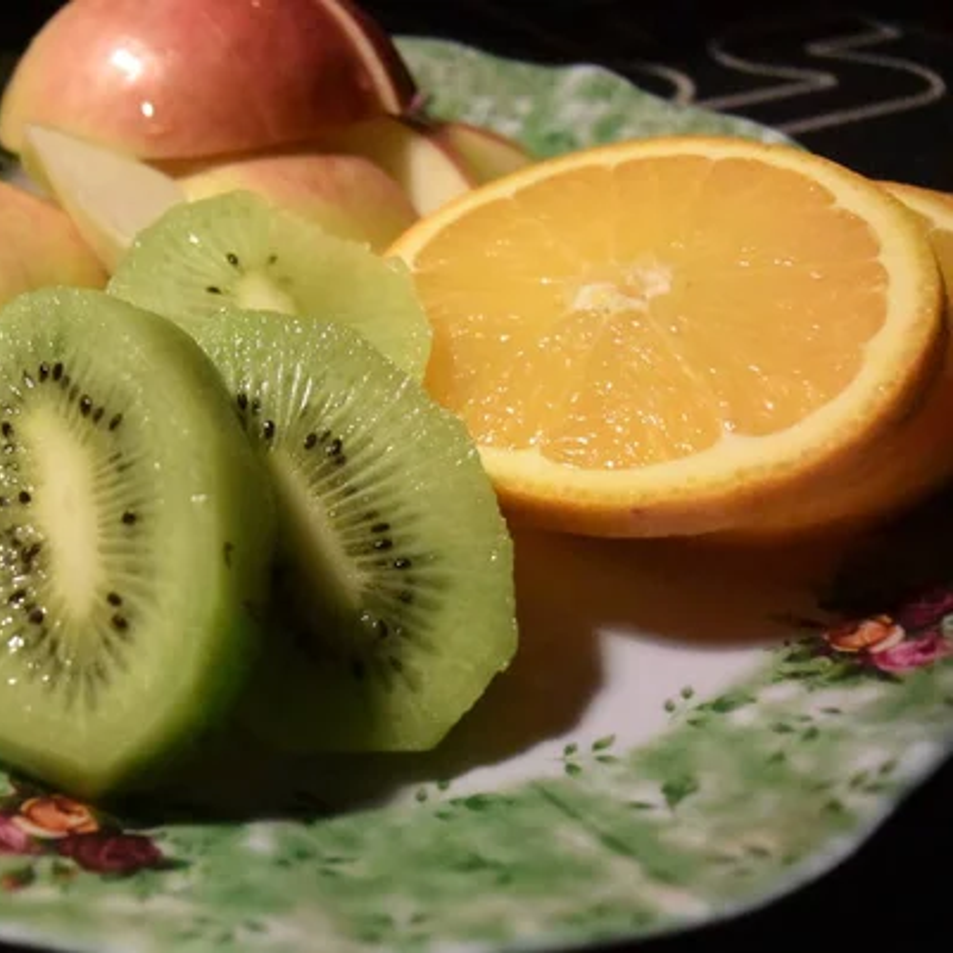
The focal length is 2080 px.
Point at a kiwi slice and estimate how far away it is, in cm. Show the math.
Position in the image: (81, 540)
Edge pixels: (67, 288), (96, 792)
Size in the image = √((96 - 67)² + (792 - 288)²) = 505 px
True size ≈ 5.8 cm
Distance = focal length × true size / size in the image = 2080 × 5.8 / 505 = 23.9 cm
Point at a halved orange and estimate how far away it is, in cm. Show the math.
Position in the image: (676, 326)
Edge pixels: (433, 345), (942, 303)
Size in the image = √((942 - 433)² + (345 - 303)²) = 511 px
True size ≈ 6.7 cm
Distance = focal length × true size / size in the image = 2080 × 6.7 / 511 = 27.3 cm
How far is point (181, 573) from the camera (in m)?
0.232
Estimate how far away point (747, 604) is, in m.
0.268
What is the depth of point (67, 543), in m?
0.243
